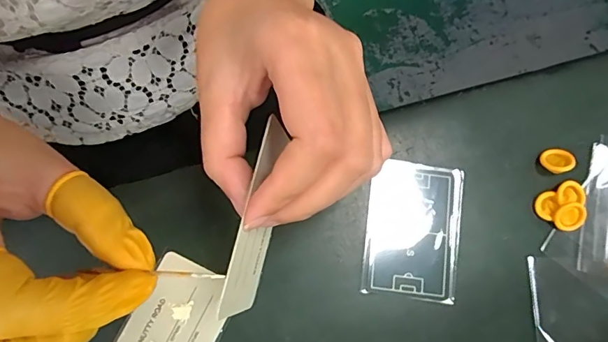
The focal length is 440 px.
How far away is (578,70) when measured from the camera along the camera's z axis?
319mm

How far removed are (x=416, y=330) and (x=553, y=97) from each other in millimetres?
194

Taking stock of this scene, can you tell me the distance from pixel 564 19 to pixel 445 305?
3.803 feet

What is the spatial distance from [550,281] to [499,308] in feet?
0.13

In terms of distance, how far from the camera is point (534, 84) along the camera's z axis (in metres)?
0.32

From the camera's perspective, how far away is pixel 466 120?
1.022ft

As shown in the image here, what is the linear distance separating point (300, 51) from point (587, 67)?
267 millimetres

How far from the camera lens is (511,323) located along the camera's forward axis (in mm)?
283

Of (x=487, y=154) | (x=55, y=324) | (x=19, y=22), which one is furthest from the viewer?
(x=487, y=154)

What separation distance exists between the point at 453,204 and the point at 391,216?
4.3cm

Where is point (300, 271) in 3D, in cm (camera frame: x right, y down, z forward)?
(-0.2, 6.6, 28.5)

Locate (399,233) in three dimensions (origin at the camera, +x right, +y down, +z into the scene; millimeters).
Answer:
(63, 41, 288)

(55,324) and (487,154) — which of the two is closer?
(55,324)

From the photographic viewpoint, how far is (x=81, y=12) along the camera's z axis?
26.1 centimetres

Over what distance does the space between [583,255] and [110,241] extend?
28.9 cm

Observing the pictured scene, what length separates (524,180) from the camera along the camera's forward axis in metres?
0.30

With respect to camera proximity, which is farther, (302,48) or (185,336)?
(185,336)

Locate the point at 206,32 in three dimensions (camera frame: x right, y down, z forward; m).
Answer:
(-0.044, -0.063, 0.199)

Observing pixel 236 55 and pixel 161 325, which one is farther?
pixel 161 325

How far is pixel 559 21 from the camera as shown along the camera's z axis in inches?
45.23

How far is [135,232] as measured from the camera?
0.555 ft

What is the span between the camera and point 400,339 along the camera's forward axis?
27.8 centimetres

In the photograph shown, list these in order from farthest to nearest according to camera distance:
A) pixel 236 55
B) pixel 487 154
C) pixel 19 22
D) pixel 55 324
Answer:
pixel 487 154
pixel 19 22
pixel 236 55
pixel 55 324
